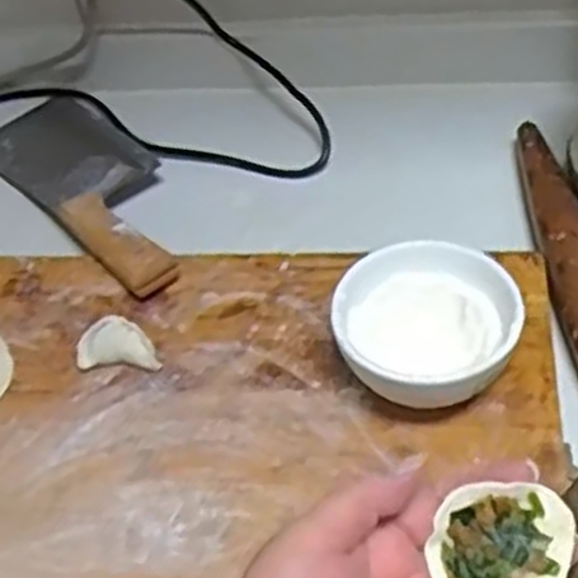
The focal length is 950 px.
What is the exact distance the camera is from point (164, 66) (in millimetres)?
770

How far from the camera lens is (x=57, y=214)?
654 millimetres

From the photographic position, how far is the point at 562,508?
358mm

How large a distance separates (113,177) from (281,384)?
23.5 centimetres

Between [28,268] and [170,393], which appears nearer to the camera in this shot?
[170,393]

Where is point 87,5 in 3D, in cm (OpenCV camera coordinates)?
(-15.3, -21.5, 72.3)

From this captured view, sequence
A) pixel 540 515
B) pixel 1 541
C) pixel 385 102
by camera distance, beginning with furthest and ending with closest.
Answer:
pixel 385 102 → pixel 1 541 → pixel 540 515

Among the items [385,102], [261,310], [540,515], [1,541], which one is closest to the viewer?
[540,515]

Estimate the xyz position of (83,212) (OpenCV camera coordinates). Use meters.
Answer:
(-0.136, -0.050, 0.632)

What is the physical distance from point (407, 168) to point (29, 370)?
0.30 metres

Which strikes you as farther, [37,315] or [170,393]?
[37,315]

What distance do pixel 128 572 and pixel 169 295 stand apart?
0.595ft

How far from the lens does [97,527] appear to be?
0.49m

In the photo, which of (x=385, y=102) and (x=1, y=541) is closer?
(x=1, y=541)

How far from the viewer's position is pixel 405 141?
27.22 inches

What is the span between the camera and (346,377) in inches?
20.84

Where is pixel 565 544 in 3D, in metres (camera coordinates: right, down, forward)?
(0.104, 0.096, 0.355)

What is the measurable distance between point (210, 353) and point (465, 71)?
332mm

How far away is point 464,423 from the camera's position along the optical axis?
50.1cm

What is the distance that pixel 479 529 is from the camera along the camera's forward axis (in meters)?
0.36

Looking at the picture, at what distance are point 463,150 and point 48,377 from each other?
1.089ft

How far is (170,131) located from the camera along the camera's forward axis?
81.9 cm
